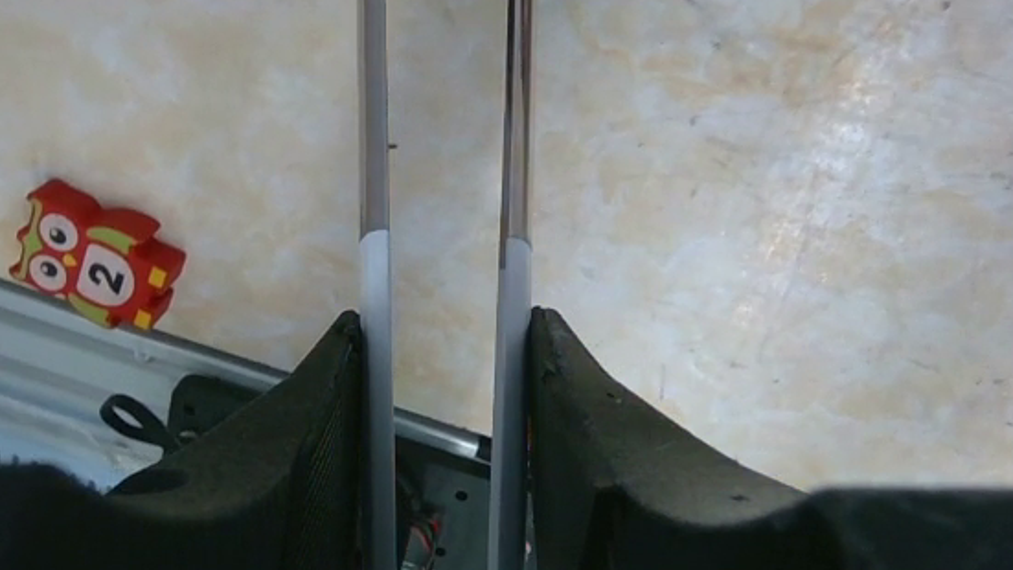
Query: Tell me how wide the red owl-printed block is.
A) 69 millimeters
B) 139 millimeters
Result: A)
Query: Report the depth value at the red owl-printed block.
A) 701 millimeters
B) 350 millimeters
Result: B)
